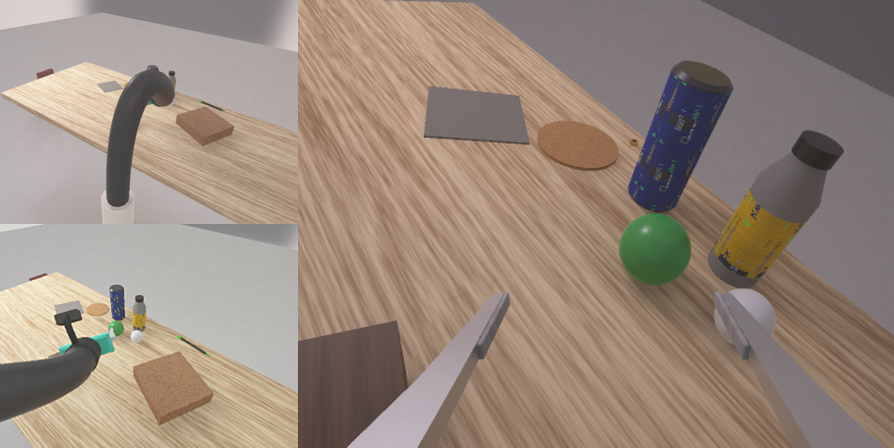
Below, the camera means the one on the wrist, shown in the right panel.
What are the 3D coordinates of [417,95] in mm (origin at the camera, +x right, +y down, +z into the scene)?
(-202, -146, 447)

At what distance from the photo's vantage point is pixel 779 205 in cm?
28.6

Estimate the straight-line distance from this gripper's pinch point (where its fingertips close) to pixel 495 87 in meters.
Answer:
0.415

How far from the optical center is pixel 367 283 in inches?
10.40

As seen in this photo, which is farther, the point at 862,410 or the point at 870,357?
the point at 870,357

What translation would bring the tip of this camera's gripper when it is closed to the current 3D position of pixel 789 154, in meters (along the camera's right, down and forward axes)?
(0.134, -0.081, 0.121)

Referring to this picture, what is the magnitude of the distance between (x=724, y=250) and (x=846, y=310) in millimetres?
132

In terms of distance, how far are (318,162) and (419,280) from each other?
156mm

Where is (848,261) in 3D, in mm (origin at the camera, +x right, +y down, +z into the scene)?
(1075, 161, 1676)

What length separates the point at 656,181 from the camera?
14.44 inches

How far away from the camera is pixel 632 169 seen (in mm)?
441

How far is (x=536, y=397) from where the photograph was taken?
0.237m

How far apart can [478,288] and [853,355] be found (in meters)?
0.301

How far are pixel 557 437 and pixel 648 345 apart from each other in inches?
3.54

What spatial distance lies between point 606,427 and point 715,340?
0.111 meters

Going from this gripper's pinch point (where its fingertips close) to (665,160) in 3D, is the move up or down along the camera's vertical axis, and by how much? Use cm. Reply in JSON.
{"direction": "up", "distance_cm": 8.7}

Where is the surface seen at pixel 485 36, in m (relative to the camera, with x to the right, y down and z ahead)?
(-0.172, -0.290, 0.612)

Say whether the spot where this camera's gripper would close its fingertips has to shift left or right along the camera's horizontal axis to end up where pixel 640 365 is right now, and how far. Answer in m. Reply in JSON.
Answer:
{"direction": "right", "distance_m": 0.023}

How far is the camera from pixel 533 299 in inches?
11.26

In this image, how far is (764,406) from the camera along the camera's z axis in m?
0.268

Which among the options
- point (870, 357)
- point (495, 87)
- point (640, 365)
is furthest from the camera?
point (495, 87)

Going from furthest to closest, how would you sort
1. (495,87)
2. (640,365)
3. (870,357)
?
1. (495,87)
2. (870,357)
3. (640,365)

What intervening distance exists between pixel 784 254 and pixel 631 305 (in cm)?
18.8

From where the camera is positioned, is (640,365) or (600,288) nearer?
(640,365)

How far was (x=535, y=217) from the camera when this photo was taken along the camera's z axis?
0.348 meters

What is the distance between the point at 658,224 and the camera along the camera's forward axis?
29.3 centimetres

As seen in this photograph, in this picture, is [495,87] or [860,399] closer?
[860,399]
